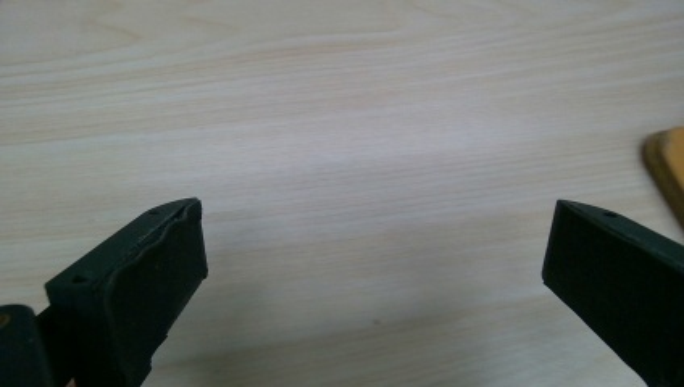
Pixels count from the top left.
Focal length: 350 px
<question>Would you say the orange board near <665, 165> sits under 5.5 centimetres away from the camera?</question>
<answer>No.</answer>
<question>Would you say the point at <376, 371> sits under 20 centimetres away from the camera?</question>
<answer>Yes.</answer>
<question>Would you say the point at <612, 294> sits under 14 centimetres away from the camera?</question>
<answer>Yes.</answer>
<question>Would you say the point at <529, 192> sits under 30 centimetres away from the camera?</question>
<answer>Yes.</answer>
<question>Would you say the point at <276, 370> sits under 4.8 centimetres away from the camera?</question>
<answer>No.</answer>
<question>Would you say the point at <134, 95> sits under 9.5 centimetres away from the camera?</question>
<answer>No.</answer>
